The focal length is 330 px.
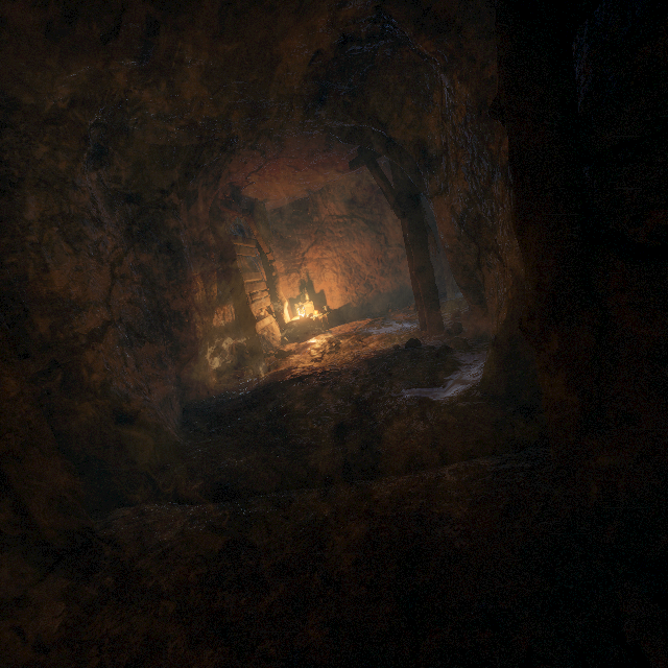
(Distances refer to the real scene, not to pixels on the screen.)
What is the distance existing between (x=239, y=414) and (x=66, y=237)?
330 cm

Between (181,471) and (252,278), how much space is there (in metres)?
6.14

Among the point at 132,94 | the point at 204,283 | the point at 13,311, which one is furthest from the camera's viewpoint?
the point at 204,283

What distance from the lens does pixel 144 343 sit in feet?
17.5

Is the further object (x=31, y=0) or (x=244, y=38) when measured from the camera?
(x=244, y=38)

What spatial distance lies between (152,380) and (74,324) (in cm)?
170

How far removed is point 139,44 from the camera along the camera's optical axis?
3.37 meters

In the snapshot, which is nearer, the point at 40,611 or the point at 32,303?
the point at 40,611

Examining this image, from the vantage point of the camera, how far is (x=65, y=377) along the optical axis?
362 centimetres

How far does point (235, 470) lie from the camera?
147 inches

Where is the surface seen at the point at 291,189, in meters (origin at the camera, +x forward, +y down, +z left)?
(9.91, -4.29, 1.25)

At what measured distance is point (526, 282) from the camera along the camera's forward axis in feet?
7.20

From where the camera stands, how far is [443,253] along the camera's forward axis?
11406mm

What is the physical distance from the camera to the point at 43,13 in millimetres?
2846

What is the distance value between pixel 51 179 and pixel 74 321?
1.78 meters

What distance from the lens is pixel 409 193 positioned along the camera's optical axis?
6.78m

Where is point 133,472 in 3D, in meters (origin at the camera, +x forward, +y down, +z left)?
(3.92, 1.62, 2.36)

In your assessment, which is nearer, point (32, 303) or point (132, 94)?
point (32, 303)

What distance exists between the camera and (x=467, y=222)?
15.9ft

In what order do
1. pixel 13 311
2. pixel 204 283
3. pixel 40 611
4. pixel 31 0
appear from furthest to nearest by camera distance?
1. pixel 204 283
2. pixel 13 311
3. pixel 31 0
4. pixel 40 611

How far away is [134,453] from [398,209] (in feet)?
20.7

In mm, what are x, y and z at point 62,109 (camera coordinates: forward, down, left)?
(3840, -2586, 3126)

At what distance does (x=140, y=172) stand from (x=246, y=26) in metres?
3.03
